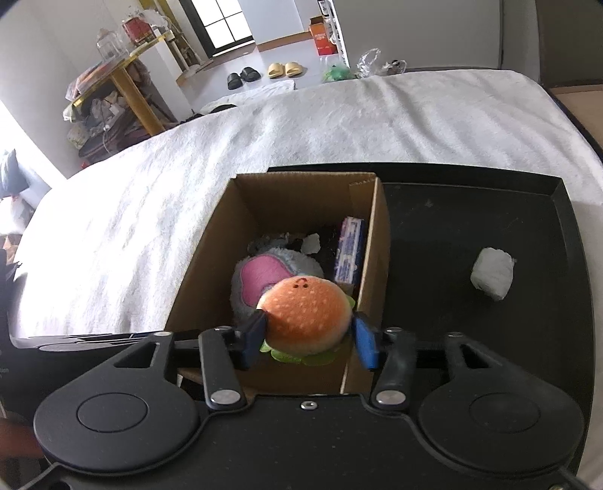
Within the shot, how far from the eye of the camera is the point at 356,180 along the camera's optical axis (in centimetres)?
23.5

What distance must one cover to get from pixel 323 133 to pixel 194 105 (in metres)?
1.80

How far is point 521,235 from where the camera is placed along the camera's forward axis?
0.816 ft

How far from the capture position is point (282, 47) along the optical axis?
197.6 centimetres

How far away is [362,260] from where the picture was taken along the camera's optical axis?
236 mm

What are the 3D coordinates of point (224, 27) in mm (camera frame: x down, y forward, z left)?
(-2334, 2177, 886)

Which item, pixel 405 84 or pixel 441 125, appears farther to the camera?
pixel 405 84

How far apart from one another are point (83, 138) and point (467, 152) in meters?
1.71

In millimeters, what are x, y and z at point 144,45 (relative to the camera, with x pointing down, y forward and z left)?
(-712, 657, 570)

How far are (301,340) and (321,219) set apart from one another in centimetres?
18.7

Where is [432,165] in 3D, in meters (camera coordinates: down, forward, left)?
(-0.098, 0.295, -0.144)

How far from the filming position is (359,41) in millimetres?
1083

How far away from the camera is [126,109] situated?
3.667ft

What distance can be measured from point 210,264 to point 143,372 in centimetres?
19.5

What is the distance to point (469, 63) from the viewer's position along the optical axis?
3.572 ft

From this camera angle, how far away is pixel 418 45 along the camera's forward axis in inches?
41.60

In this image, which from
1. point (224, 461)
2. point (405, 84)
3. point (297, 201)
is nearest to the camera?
point (224, 461)

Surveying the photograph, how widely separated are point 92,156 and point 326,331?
1.58 metres

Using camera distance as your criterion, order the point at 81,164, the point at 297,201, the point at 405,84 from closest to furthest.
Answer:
the point at 297,201 → the point at 405,84 → the point at 81,164

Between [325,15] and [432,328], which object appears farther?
[325,15]

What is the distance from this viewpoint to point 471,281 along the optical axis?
23.7 cm

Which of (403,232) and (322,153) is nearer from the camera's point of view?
(403,232)

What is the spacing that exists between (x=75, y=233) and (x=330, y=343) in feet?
2.48
